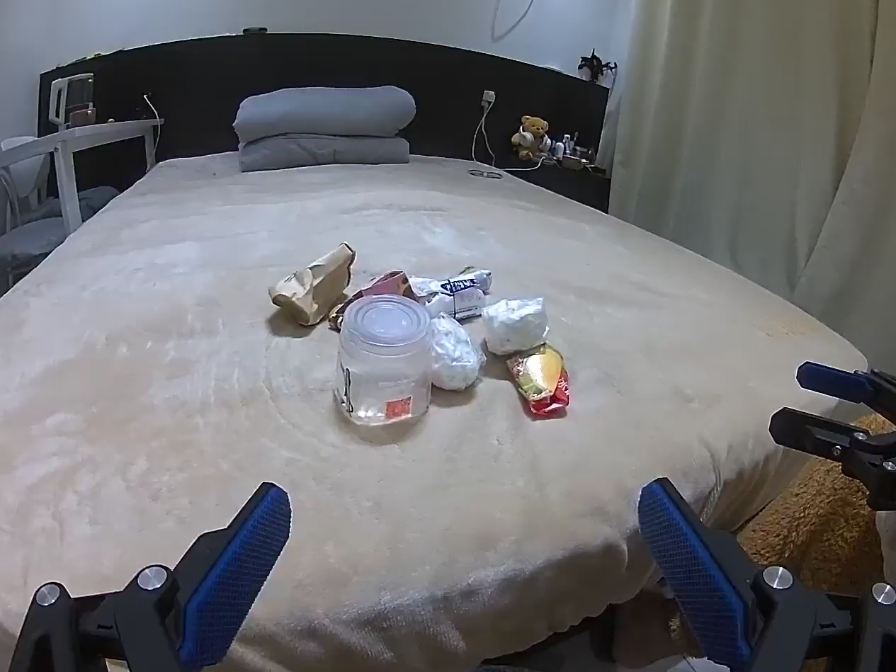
Q1. Grasp planning: width of the lid (meters)?
A1. About 0.056 m

Q2. Estimate how far from the lens the tan packet located at (x=309, y=292) is. Measure in meters.
A2. About 0.369 m

Q3. What's the camera depth reading for the lid (meters)?
A3. About 0.281 m

